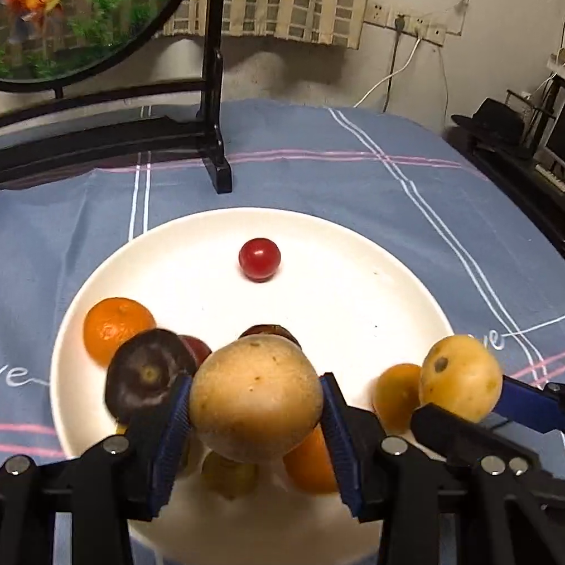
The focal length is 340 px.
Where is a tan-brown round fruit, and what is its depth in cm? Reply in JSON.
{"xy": [257, 399], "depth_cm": 9.6}
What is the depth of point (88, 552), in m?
0.043
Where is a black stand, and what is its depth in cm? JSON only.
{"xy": [77, 145], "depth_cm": 32.6}
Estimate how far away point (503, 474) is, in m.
0.057
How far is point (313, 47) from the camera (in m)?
0.828
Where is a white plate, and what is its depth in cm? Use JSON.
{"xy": [343, 295], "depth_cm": 25.7}
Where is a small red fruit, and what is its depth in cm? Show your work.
Pixel: (259, 258)
Endpoints: (259, 237), (259, 283)
Size in pixels = 283 − 237 = 46 px
Actual size ≈ 3.3 cm
Depth = focal length × actual size / size in pixels = 340 × 3.3 / 46 = 24.4 cm
